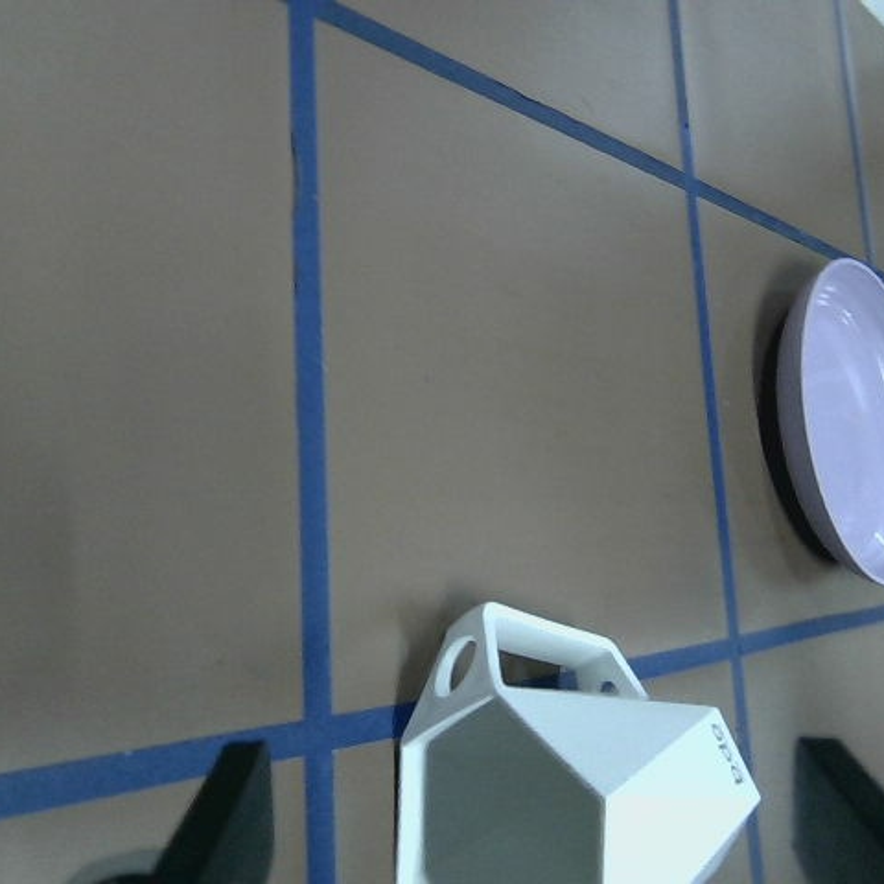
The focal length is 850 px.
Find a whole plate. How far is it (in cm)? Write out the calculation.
Pixel: (859, 433)
Edge pixels: (832, 263), (881, 583)
Size in pixels = sqrt((881 - 832)**2 + (583 - 263)**2) = 324 px
Actual size ~ 19.0 cm
Depth = focal length * actual size / size in pixels = 850 * 19.0 / 324 = 49.8 cm
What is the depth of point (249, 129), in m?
0.26
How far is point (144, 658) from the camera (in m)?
0.22
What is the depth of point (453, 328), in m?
0.31
